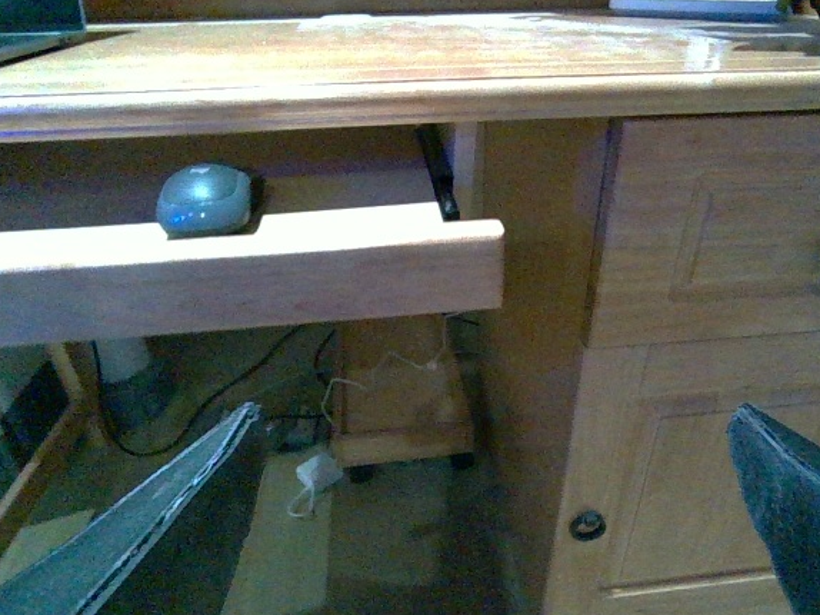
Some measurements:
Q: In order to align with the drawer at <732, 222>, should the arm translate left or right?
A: right
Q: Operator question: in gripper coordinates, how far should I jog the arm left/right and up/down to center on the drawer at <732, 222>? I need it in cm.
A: right by 20.7 centimetres and down by 9.5 centimetres
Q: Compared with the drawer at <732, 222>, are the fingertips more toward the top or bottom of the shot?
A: bottom
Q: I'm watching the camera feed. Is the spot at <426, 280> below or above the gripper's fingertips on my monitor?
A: above
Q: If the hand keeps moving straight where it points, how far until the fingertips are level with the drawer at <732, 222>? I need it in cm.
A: 32.4 centimetres
